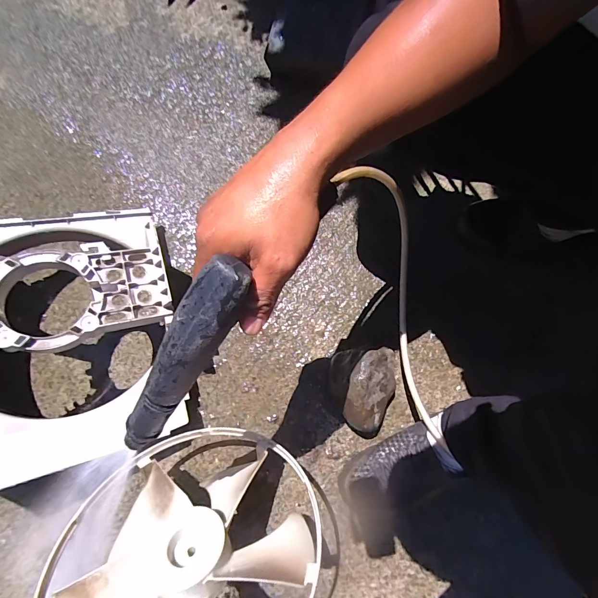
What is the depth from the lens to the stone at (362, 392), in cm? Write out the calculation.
Edges: (362, 349), (362, 436)
True size parallel to the image plane ≈ 14.4 cm
Size in the image = 436 - 349 = 87 px
Focal length ≈ 350 px
Depth = focal length × true size / size in the image = 350 × 14.4 / 87 = 57.9 cm
